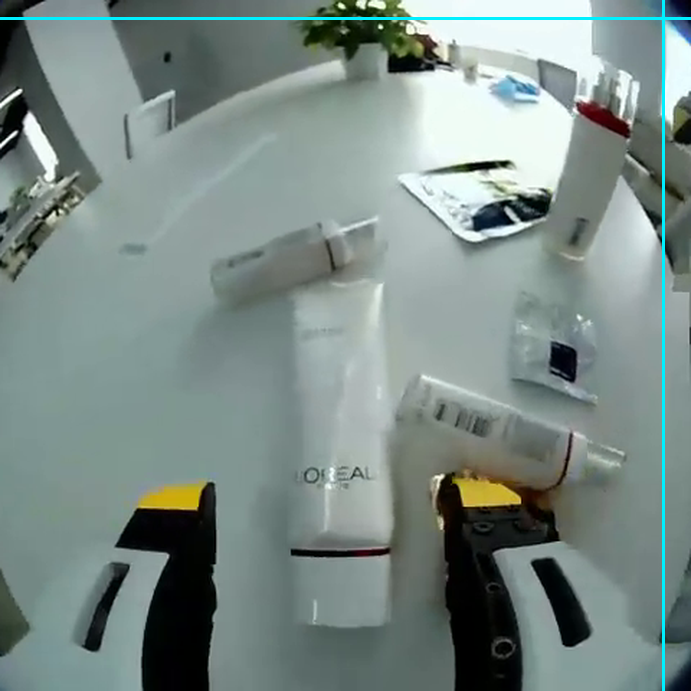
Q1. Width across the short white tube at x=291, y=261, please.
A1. Looks like 3.6 centimetres.

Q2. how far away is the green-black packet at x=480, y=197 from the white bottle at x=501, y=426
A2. 21.5 centimetres

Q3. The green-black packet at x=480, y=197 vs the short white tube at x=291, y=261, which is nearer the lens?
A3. The short white tube is nearer.

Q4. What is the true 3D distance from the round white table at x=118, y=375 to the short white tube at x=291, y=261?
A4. Close to 16.0 centimetres.

